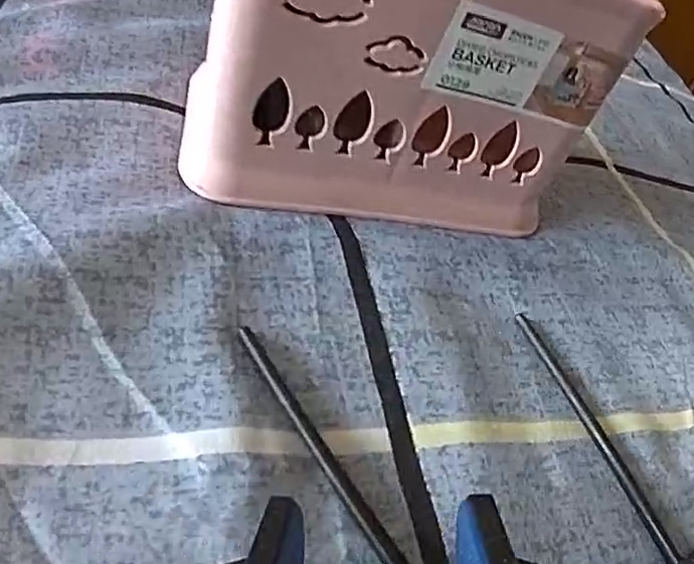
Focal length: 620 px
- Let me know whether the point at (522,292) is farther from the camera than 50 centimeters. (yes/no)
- No
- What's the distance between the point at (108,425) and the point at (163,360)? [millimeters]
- About 24 millimeters apart.
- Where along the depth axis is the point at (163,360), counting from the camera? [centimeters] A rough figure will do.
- Roughly 16 centimeters.
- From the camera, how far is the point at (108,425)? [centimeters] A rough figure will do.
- Somewhere near 14 centimeters.
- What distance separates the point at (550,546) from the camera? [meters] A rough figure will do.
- The depth is 0.15 meters.
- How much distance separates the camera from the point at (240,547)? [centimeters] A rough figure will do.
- About 13 centimeters from the camera.
